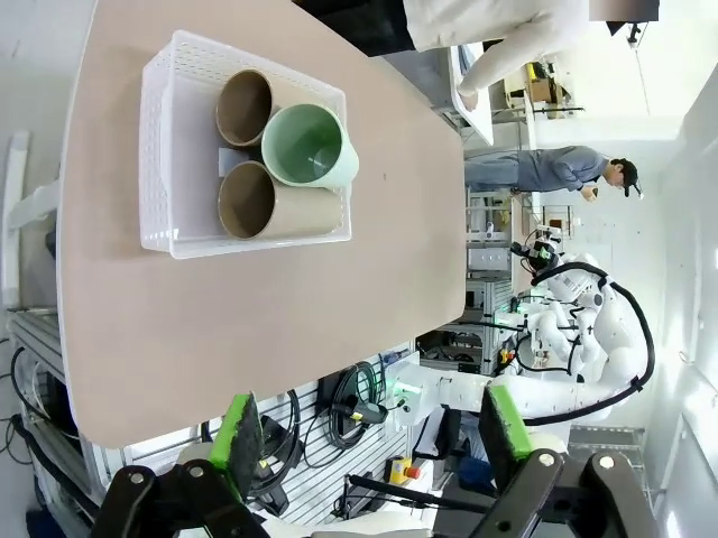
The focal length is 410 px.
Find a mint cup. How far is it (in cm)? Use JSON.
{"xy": [307, 150], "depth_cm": 43.0}
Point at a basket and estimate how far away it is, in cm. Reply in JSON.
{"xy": [185, 77], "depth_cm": 39.0}
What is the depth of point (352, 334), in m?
0.700
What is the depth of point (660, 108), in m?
3.217
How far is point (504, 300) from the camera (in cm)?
264.5
